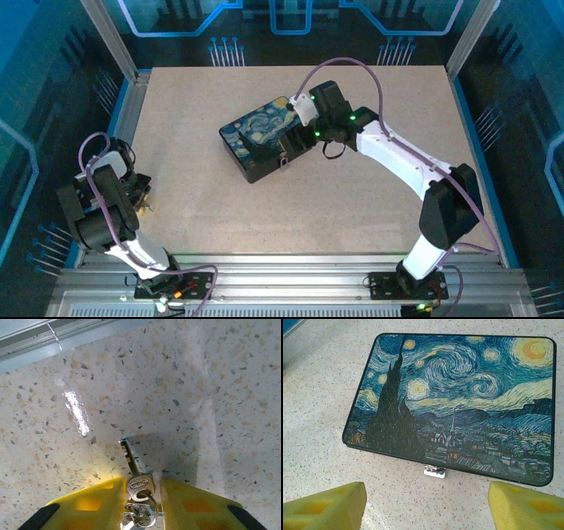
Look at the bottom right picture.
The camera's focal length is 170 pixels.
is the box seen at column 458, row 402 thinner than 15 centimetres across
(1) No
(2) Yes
(1) No
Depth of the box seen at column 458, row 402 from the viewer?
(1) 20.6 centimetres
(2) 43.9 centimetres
(1) 20.6 centimetres
